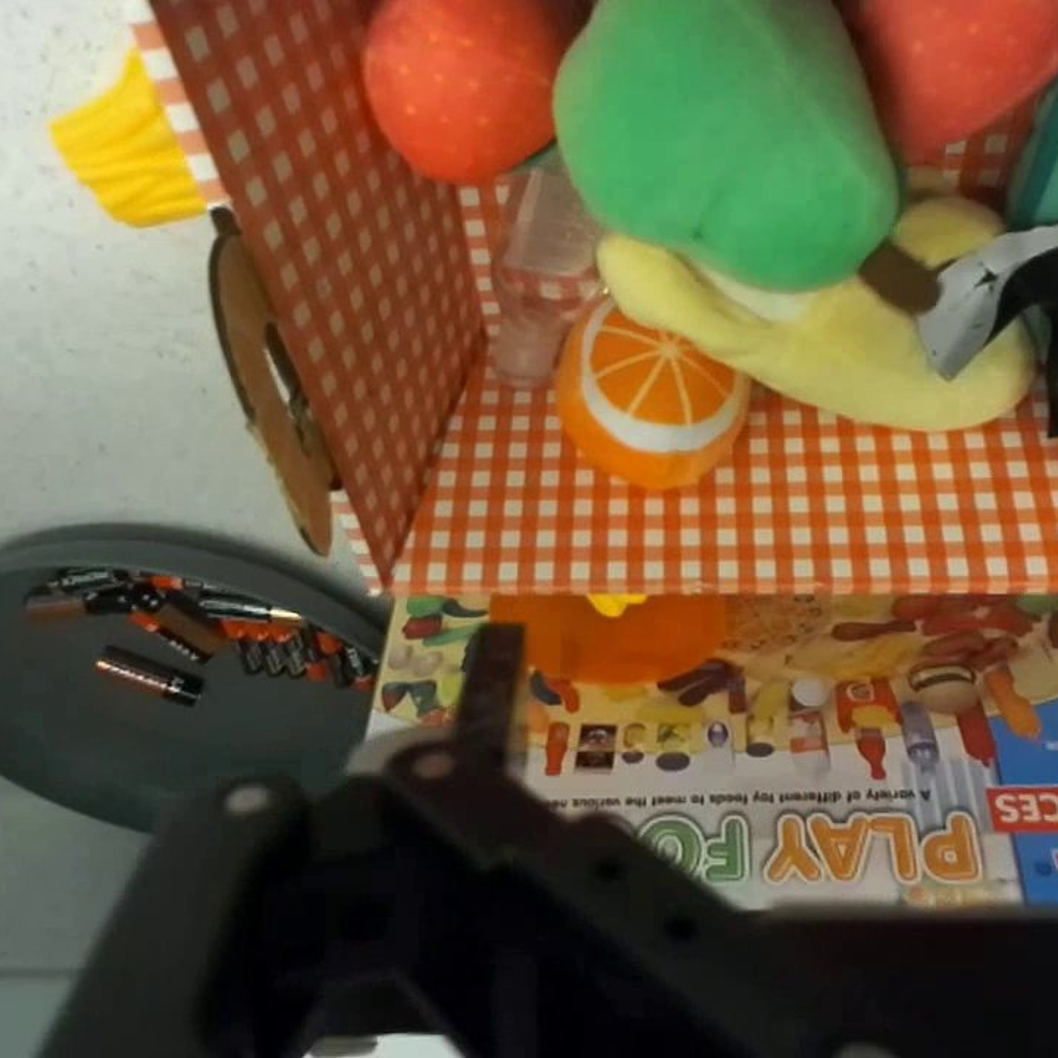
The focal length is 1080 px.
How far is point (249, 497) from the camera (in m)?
0.427
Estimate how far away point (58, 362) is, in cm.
38.3
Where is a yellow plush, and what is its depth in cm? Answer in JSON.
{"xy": [835, 347], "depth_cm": 27.3}
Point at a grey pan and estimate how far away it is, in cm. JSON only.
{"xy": [71, 732], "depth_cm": 53.0}
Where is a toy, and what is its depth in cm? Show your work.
Position in the image: (717, 119)
Endpoints: (560, 144), (883, 144)
Span in pixels = 883 - 560 = 323 px
Physical span ≈ 6.4 cm
Distance = focal length * physical span / span in pixels = 1080 * 6.4 / 323 = 21.4 cm
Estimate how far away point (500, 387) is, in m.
0.344
